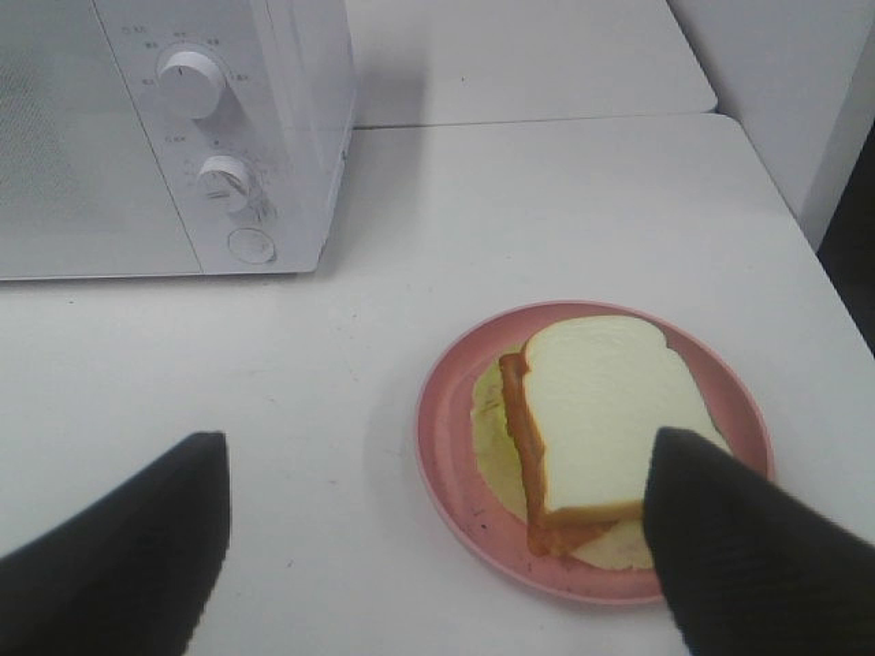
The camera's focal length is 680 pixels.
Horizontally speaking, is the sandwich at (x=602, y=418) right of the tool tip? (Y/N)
Y

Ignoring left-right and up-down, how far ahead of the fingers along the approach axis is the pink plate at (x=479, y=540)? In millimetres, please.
That'd be 214 mm.

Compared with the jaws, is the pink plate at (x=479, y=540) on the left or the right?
Right, I think.

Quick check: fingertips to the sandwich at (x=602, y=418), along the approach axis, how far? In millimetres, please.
Around 236 mm to go.

